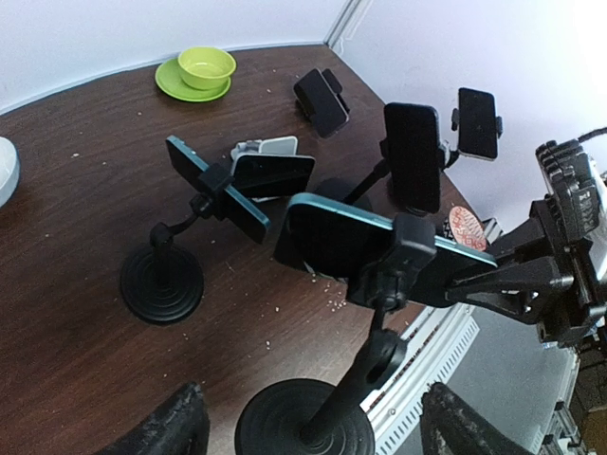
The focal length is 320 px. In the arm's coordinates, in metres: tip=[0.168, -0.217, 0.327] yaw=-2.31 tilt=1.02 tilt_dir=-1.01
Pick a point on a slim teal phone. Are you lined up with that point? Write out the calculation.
Slim teal phone: pixel (329, 237)
Where the gripper would land, going straight down: (211, 400)
Error right in the image ≈ 0.028 m
Error up in the image ≈ 0.094 m
Image right, in the arm's axes = (cos(yaw), sin(yaw)) = (cos(-2.31), sin(-2.31)) = (-0.674, -0.739)
Image up, in the arm's axes = (-sin(yaw), cos(yaw)) = (0.739, -0.674)
Move = error right * image right + error up * image up = 0.028 * (-0.674, -0.739) + 0.094 * (0.739, -0.674) = (0.051, -0.084) m
Goal = tip + move = (0.168, -0.217) + (0.051, -0.084) = (0.219, -0.301) m
Length of the move = sqrt(0.051^2 + (-0.084)^2) = 0.098 m
Lined up (within 0.02 m)? 0.098 >= 0.02, so no
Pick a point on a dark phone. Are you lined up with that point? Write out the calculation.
Dark phone: pixel (412, 123)
Where the gripper would land, going straight down: (211, 400)
Error right in the image ≈ 0.151 m
Error up in the image ≈ 0.288 m
Image right, in the arm's axes = (cos(yaw), sin(yaw)) = (cos(-2.31), sin(-2.31)) = (-0.674, -0.739)
Image up, in the arm's axes = (-sin(yaw), cos(yaw)) = (0.739, -0.674)
Move = error right * image right + error up * image up = 0.151 * (-0.674, -0.739) + 0.288 * (0.739, -0.674) = (0.111, -0.306) m
Goal = tip + move = (0.168, -0.217) + (0.111, -0.306) = (0.279, -0.523) m
Length of the move = sqrt(0.111^2 + (-0.306)^2) = 0.326 m
Lined up (within 0.02 m)? 0.326 >= 0.02, so no
